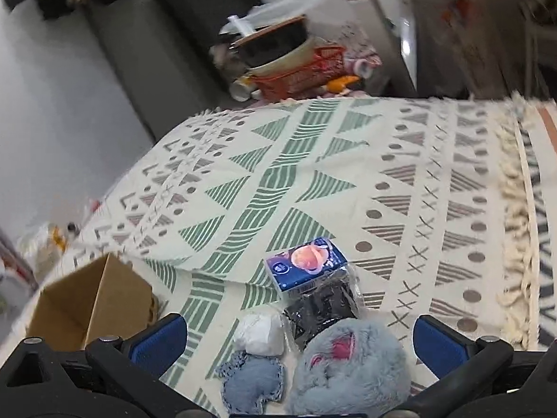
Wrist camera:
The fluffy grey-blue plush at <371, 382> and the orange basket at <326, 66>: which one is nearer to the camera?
the fluffy grey-blue plush
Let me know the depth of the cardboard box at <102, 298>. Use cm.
31.4 cm
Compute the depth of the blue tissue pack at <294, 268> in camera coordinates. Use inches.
13.4 in
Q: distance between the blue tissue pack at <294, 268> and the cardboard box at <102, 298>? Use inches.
7.8 in
